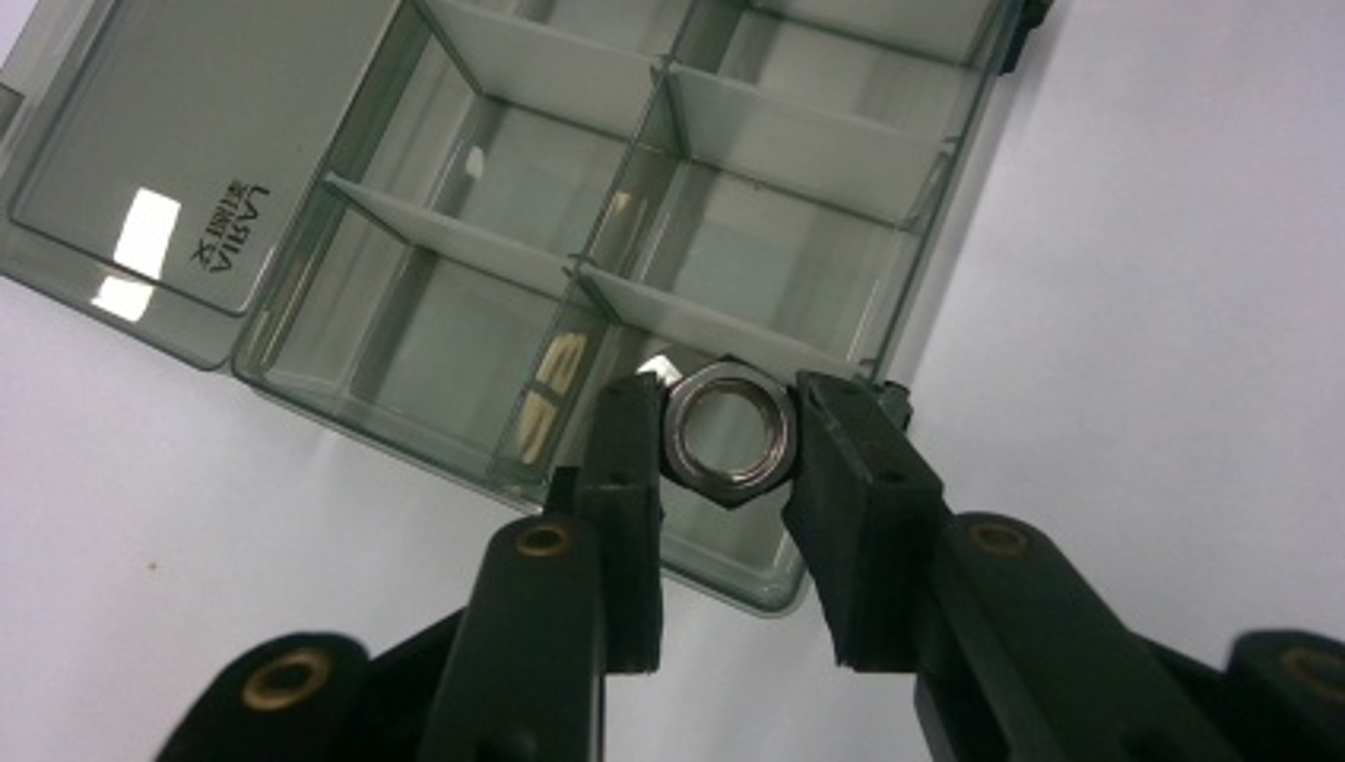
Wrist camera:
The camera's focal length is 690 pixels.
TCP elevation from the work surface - 63 millimetres.
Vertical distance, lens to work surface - 175 millimetres.
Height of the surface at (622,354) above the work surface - 0 millimetres.
